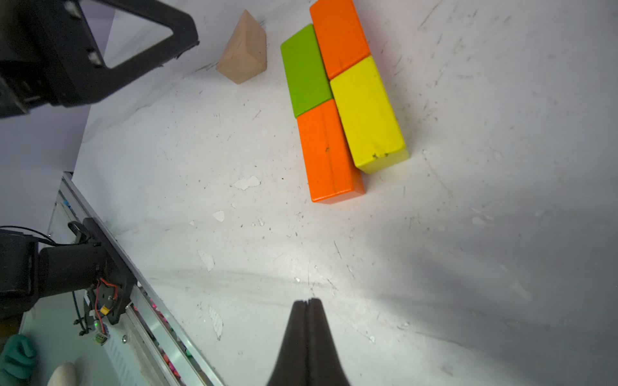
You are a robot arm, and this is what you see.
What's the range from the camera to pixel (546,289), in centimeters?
About 10.8 cm

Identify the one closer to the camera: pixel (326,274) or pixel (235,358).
Pixel (326,274)

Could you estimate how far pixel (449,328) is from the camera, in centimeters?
About 12.5 cm

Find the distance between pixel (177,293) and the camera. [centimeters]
About 24.9 cm

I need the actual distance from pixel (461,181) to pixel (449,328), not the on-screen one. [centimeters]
About 8.0 cm

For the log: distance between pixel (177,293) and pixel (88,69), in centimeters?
About 21.9 cm

